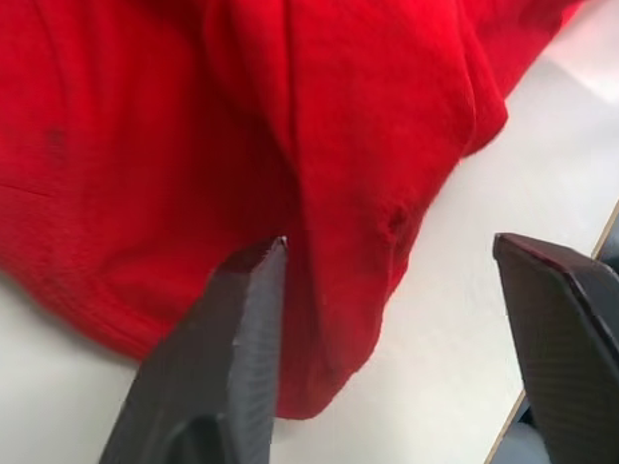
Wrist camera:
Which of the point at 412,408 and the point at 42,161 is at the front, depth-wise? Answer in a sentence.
The point at 42,161 is closer.
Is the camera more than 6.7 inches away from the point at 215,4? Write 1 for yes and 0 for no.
0
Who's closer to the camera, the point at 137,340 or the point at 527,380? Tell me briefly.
Looks like the point at 527,380.
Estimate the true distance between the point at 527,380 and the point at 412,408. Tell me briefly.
~2.3 inches
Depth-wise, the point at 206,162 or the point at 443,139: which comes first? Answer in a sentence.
I'd say the point at 443,139.
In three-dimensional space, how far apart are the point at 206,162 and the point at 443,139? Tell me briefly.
Around 2.1 inches.
